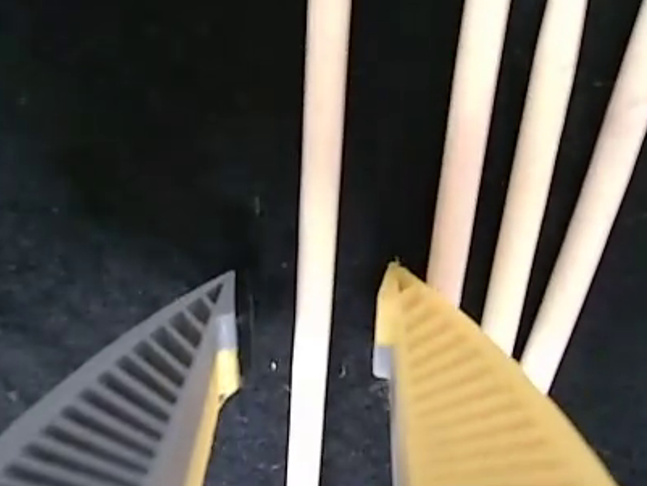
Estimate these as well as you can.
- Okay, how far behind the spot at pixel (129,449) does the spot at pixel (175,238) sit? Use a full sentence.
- The distance from the camera to the spot at pixel (175,238) exceeds that to the spot at pixel (129,449) by 1.3 inches.
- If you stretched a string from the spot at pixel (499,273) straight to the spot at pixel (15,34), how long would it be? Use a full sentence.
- As the crow flies, the spot at pixel (499,273) to the spot at pixel (15,34) is 3.4 inches.
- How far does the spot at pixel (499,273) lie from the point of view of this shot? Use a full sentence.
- Measured from the camera, the spot at pixel (499,273) is 4.9 inches away.
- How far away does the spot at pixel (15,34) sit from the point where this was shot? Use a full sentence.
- The spot at pixel (15,34) appears at a camera distance of 4.2 inches.
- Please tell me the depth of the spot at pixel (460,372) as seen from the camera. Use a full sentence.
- As far as I can tell, the spot at pixel (460,372) is 4.0 inches from the camera.
